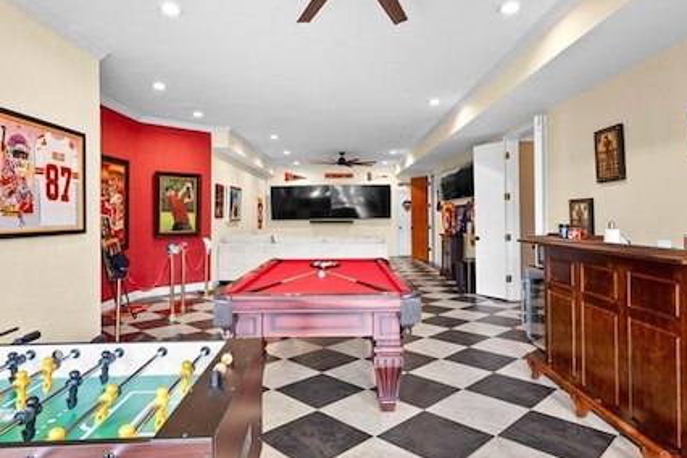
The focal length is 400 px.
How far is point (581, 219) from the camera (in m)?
3.814
